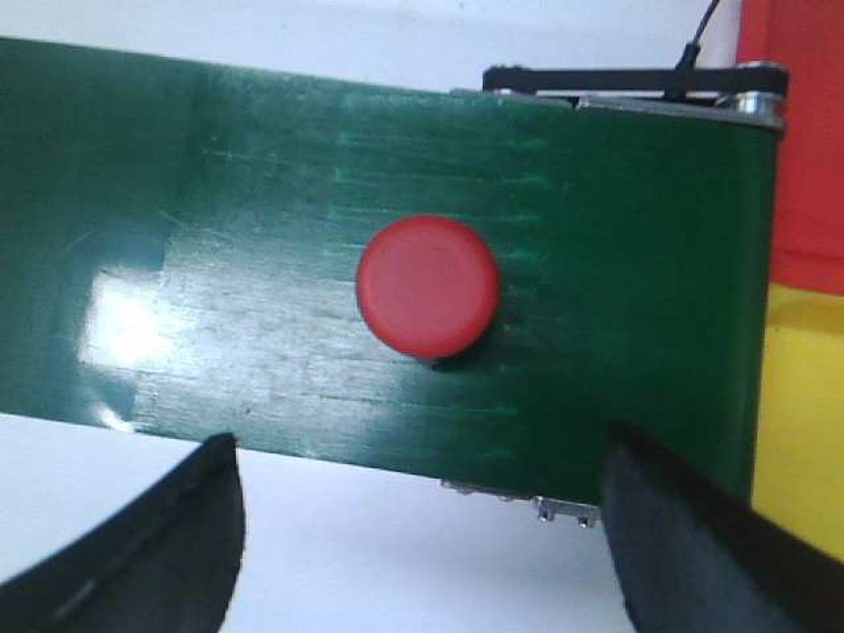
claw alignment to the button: left by 1 mm and up by 18 mm
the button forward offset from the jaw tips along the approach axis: 66 mm
